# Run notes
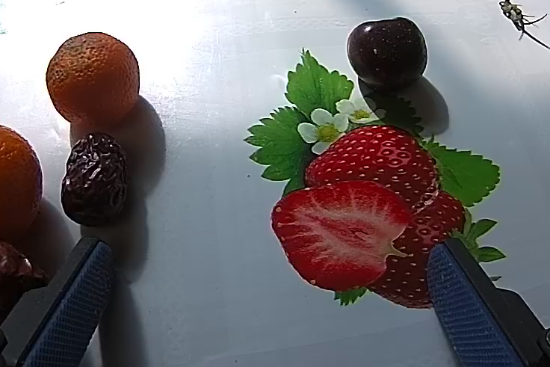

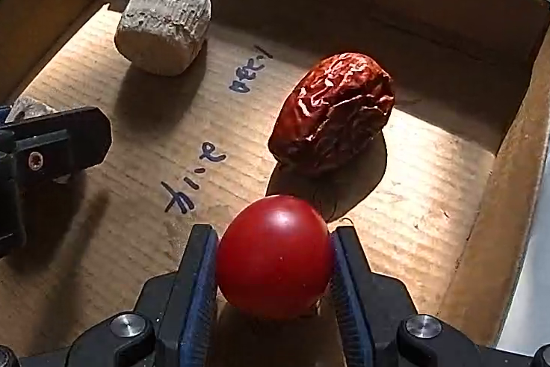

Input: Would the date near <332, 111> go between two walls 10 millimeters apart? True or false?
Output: False.
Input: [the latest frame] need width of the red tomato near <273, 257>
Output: 30 millimeters.
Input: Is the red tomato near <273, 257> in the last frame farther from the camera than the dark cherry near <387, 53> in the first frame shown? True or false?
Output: False.
